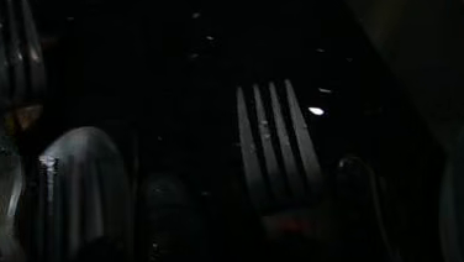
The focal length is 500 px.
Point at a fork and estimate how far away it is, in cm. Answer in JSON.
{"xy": [283, 173], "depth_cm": 16.1}
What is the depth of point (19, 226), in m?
0.127
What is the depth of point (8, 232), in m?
0.126
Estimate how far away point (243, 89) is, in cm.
18.5
